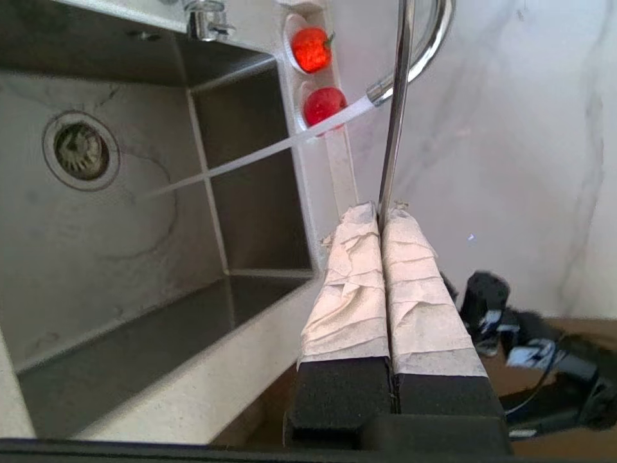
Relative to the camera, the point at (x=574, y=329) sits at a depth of seven hundred thirteen millimetres.
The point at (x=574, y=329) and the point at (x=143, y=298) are seven hundred sixty-five millimetres apart.
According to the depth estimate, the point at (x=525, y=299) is seven hundred forty-four millimetres from the camera.
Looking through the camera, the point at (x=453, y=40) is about seven hundred twenty-six millimetres away.
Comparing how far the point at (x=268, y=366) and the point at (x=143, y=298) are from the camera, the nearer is the point at (x=268, y=366).
